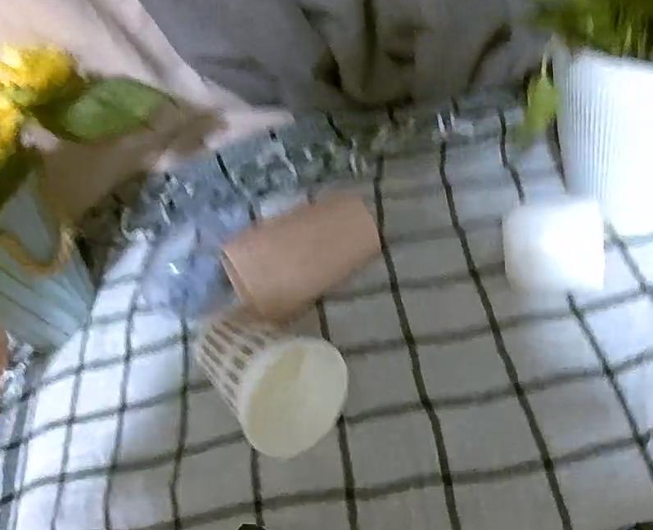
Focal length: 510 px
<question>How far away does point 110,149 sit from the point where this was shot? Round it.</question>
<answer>0.50 metres or so.</answer>
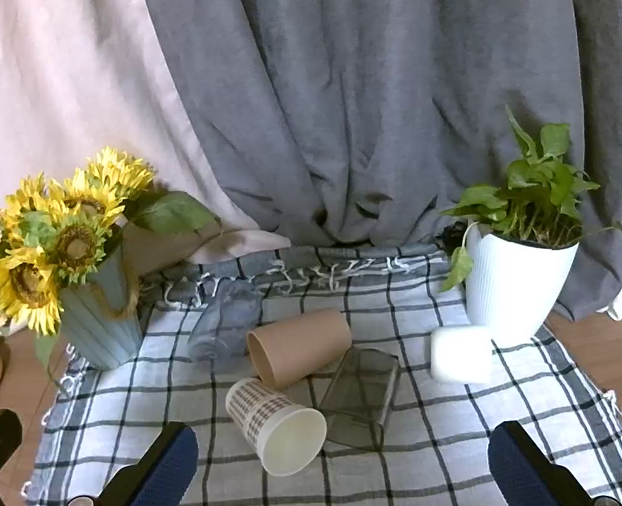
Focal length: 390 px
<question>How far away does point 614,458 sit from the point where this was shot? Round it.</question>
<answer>0.27 metres or so.</answer>
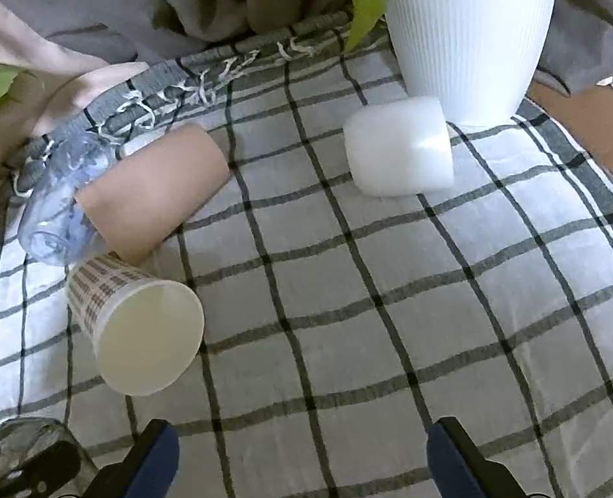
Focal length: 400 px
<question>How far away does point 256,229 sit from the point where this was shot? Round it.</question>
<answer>0.29 metres or so.</answer>
